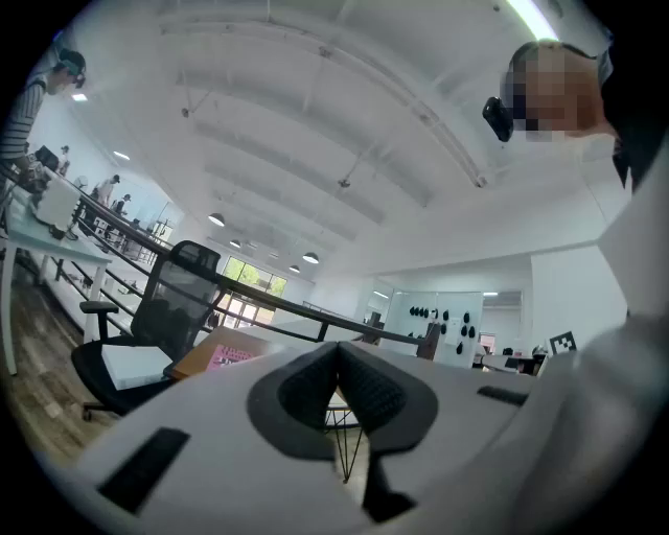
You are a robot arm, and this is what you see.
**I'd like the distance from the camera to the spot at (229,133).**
About 2.58 meters

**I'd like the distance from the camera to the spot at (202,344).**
About 0.50 meters

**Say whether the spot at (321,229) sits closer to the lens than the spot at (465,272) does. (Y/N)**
N

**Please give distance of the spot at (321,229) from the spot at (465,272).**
About 4.49 meters

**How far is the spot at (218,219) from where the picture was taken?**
About 3.76 meters

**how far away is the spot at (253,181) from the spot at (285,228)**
About 1.97 meters

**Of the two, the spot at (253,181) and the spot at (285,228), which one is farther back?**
The spot at (285,228)

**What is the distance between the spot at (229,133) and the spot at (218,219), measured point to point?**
About 2.28 meters

